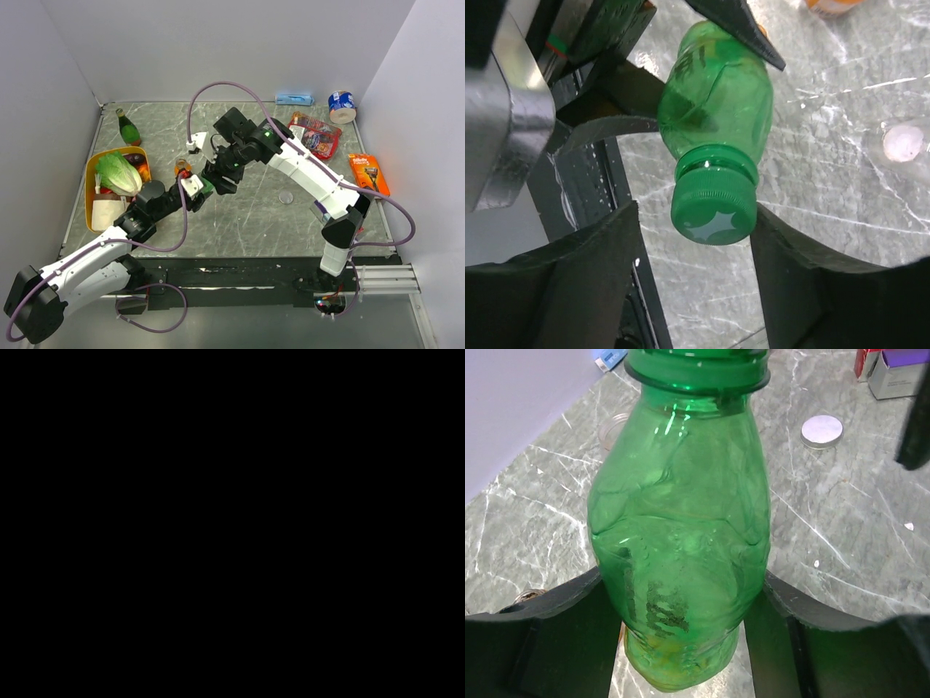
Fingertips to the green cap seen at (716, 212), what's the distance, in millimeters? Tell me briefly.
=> 57mm in a straight line.
